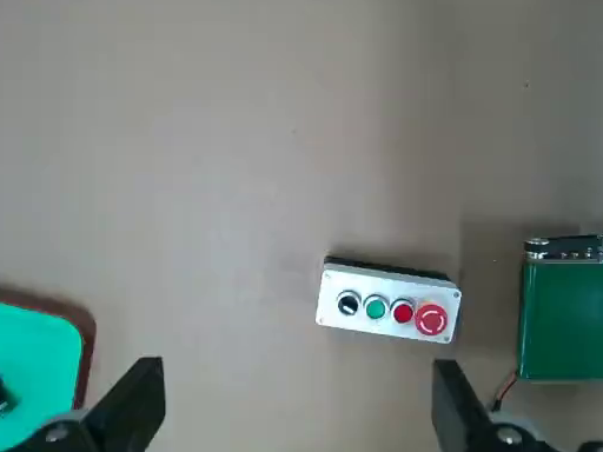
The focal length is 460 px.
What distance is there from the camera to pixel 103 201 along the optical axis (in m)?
0.621

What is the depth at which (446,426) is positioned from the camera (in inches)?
4.87

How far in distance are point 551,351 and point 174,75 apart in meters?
0.586

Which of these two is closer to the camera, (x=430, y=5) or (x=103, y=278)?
(x=430, y=5)

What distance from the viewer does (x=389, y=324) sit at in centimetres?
55.0

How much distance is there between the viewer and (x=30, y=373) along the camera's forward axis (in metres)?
0.667

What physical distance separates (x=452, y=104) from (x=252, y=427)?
529 millimetres

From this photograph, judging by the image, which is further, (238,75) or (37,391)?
(37,391)

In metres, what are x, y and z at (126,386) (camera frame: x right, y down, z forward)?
(-0.046, 0.042, 0.123)

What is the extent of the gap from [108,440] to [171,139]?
528mm

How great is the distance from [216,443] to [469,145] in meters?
0.553

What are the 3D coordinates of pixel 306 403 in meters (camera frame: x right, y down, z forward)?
(0.008, 0.254, 0.658)

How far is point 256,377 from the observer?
65.5cm

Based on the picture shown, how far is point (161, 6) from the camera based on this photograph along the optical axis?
0.568 metres

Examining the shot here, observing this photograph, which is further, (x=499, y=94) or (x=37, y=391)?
(x=37, y=391)

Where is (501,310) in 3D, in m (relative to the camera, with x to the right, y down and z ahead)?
(0.274, 0.116, 0.613)

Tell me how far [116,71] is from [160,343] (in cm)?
37.0

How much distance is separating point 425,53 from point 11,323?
664 mm

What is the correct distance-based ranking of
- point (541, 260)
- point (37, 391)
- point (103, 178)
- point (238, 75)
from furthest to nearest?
point (37, 391) > point (103, 178) > point (238, 75) > point (541, 260)

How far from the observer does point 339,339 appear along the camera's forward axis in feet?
2.087

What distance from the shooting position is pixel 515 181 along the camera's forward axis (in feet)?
1.899

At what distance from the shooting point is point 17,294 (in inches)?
25.76

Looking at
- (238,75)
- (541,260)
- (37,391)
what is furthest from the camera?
(37,391)
